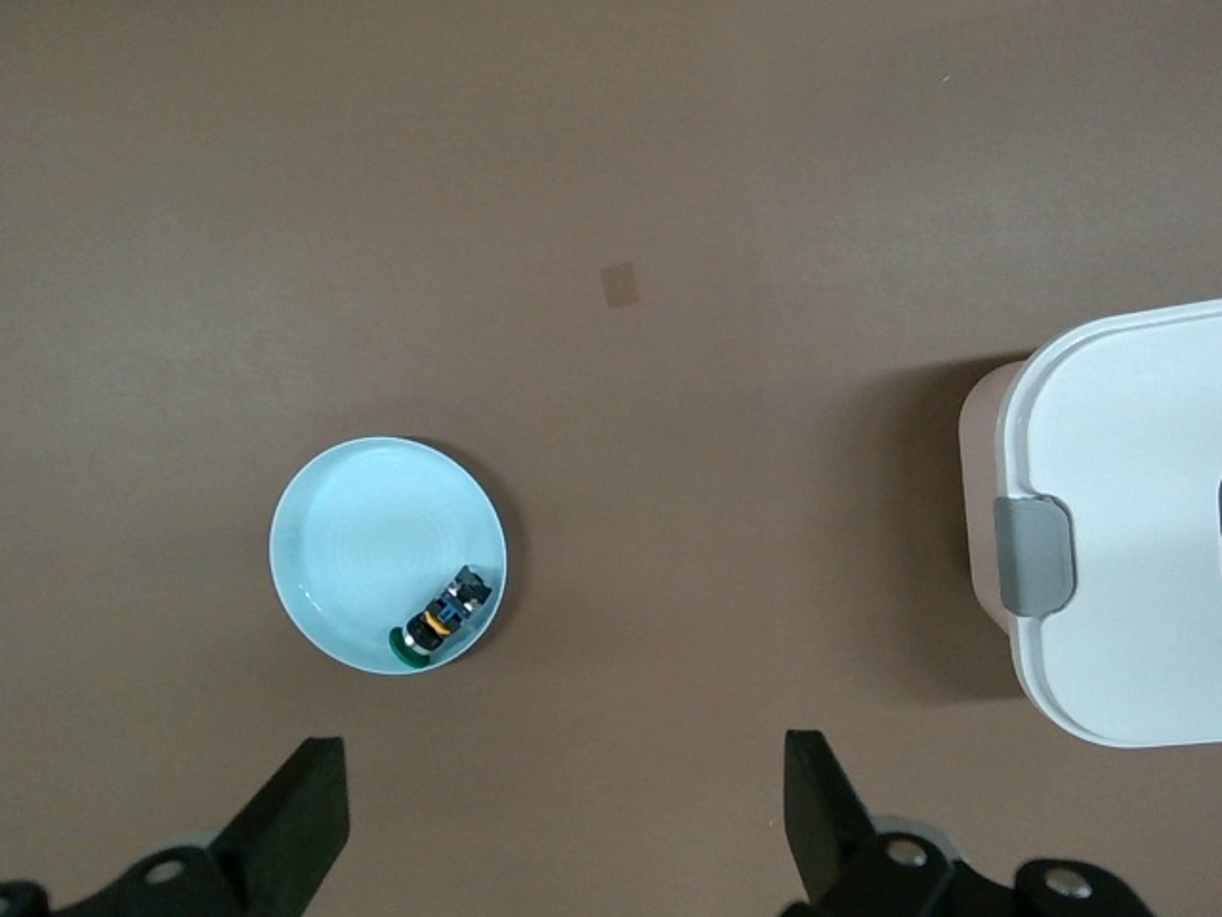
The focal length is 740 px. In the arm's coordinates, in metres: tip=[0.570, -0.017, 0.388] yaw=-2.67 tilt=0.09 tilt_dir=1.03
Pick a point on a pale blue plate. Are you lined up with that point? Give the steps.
Pale blue plate: pixel (379, 520)
Spot straight below the gripper: (646, 476)
Gap right in the picture ≈ -0.207 m
Gap up in the picture ≈ -0.032 m
Picture right, in the arm's axes = (cos(yaw), sin(yaw)) = (cos(-2.67), sin(-2.67)) = (-0.891, -0.454)
Picture up, in the arm's axes = (-sin(yaw), cos(yaw)) = (0.454, -0.891)
Move = gap right * picture right + gap up * picture up = -0.207 * (-0.891, -0.454) + (-0.032) * (0.454, -0.891) = (0.170, 0.122) m
Goal = tip + move = (0.570, -0.017) + (0.170, 0.122) = (0.740, 0.105) m
Distance to move = sqrt(0.170^2 + 0.122^2) = 0.209 m
Lined up (within 0.02 m)? 0.209 >= 0.02, so no
